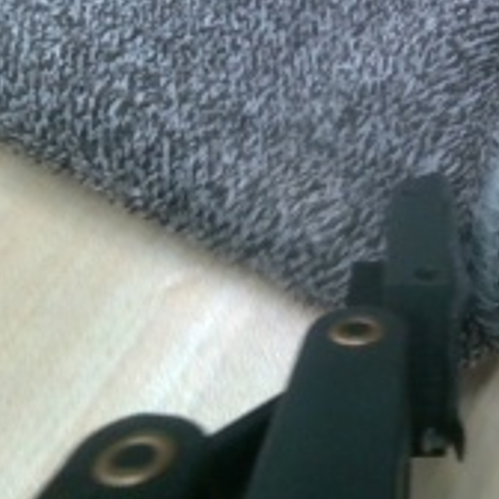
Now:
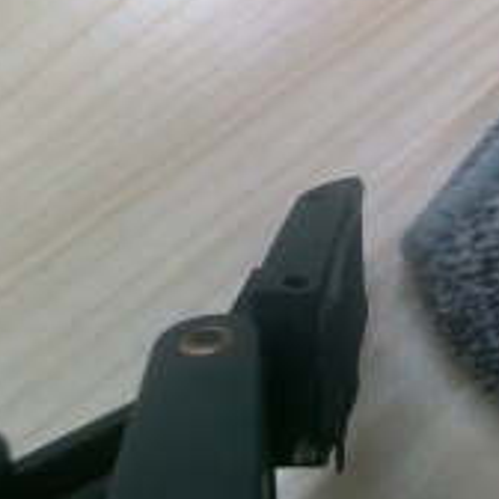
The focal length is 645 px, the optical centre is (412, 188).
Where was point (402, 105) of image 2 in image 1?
out of view
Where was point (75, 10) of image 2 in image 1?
out of view
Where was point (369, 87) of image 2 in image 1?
out of view
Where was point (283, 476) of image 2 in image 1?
on the gripper
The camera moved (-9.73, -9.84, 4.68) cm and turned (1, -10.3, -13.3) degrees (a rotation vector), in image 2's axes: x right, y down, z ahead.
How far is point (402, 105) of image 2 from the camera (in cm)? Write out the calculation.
In image 1: out of view, so can't triangulate
Depth ≈ 13.5 cm
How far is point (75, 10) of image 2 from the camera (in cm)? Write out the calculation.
In image 1: out of view, so can't triangulate
Depth ≈ 14.6 cm
